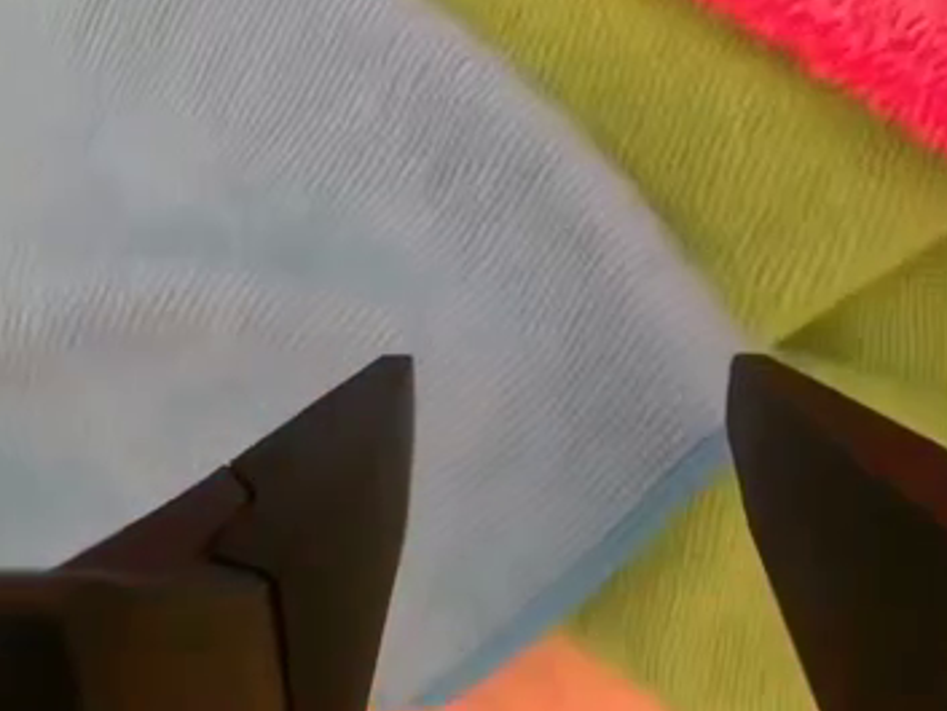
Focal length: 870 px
Across and up/down, how far is the blue towel at column 100, row 167 from where the TCP is pointing (cm)? Format: JSON Positive means right and up. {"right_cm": -9.1, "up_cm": 0.9}
What's the straight-line gap from fingertip to the green towel at column 924, row 296 (cm)? Format: JSON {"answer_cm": 8.1}
Would the hand remain short of the blue towel at column 100, row 167 following a 9.8 cm forward move along its axis? Format: JSON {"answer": false}
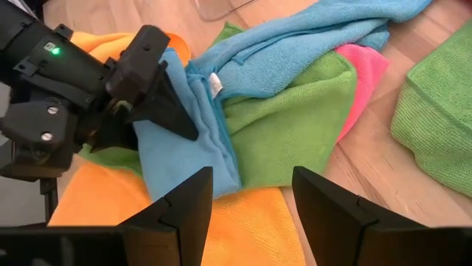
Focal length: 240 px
Across and up/down, how far is the pink towel at column 369, row 62 from where the TCP is pointing (cm)? Format: JSON Use signs: + is right and up. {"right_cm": 11.7, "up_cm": 4.1}
What's the straight-line gap from fingertip to the blue cloth at column 174, row 156 (cm)? Format: JSON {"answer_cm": 13.7}
Would the hand remain short of the small microfiber towel at column 253, row 236 following a 16 cm forward move along its axis? Format: JSON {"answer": false}
